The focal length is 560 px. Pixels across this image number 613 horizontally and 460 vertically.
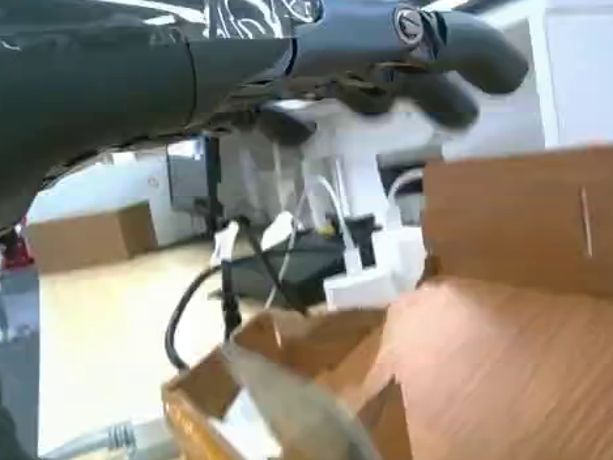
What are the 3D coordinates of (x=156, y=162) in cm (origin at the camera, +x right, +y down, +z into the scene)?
(-40.0, -18.1, 158.2)

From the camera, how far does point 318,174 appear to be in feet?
3.699

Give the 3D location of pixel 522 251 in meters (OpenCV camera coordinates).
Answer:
(0.093, 0.009, 0.233)

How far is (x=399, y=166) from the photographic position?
2.307ft

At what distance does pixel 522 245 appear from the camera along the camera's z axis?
9.14 inches

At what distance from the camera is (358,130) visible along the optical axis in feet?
3.371

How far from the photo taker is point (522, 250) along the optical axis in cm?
23.3

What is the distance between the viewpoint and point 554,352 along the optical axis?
194 mm

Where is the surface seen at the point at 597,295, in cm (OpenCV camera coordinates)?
(11.3, 2.6, 20.6)

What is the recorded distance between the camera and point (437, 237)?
279 millimetres

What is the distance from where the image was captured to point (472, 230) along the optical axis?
0.839ft

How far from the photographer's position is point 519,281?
0.782 ft
